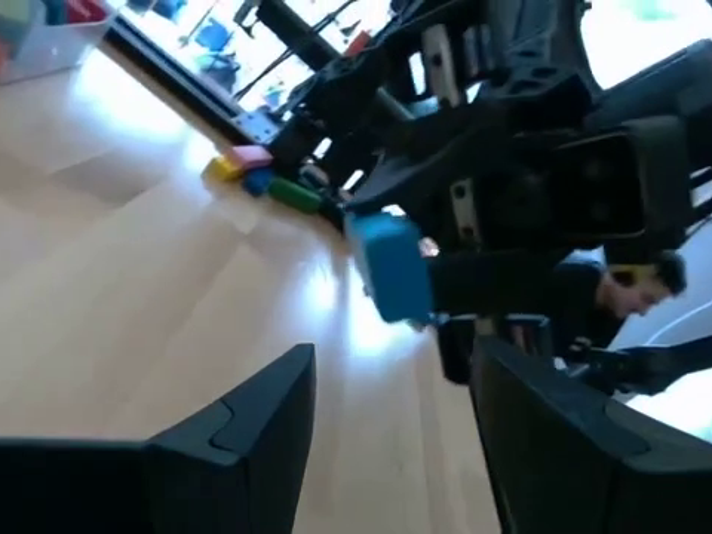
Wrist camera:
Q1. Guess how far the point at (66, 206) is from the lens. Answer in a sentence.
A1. That's 32.6 cm.

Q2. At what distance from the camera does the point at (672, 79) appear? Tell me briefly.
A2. Depth: 23.8 cm.

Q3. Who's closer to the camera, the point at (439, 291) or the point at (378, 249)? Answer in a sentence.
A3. Pretty sure it's the point at (378, 249).

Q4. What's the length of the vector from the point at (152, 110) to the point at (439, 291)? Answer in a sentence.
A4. That's roughly 45.7 cm.

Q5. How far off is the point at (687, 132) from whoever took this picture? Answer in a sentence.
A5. The point at (687, 132) sits about 23.0 cm away.

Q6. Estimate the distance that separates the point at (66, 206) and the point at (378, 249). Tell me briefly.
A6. Roughly 27.3 cm in a straight line.

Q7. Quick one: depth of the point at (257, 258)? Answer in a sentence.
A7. I'd estimate 45.7 cm.

